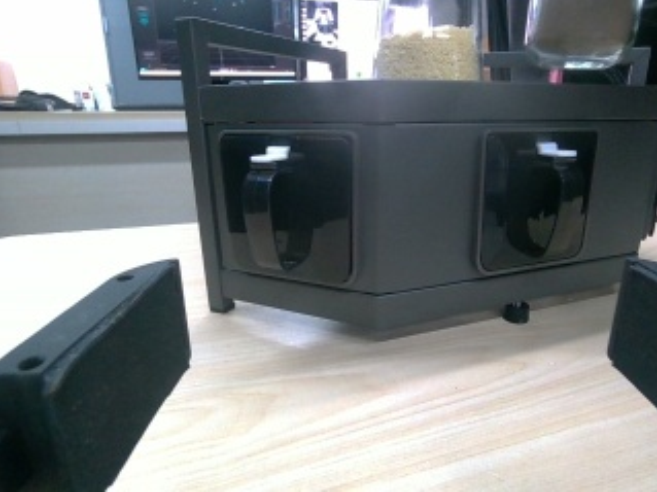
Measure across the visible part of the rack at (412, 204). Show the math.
True span ~ 35.2 cm
Opposite edges: (192, 162), (651, 231)
Apparent span = sqrt((651 - 192)**2 + (231 - 162)**2) = 464 px
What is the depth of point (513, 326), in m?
0.322
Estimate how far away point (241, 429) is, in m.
0.218
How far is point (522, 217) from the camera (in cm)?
29.4
